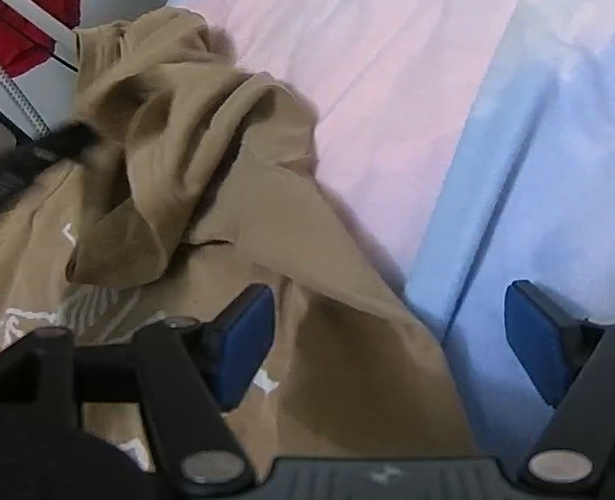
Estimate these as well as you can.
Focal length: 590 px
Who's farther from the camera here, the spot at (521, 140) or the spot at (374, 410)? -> spot at (521, 140)
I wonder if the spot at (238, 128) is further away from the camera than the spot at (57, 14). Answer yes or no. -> no
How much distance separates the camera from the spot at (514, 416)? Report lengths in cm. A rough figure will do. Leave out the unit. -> 14
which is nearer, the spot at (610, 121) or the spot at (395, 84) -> spot at (610, 121)
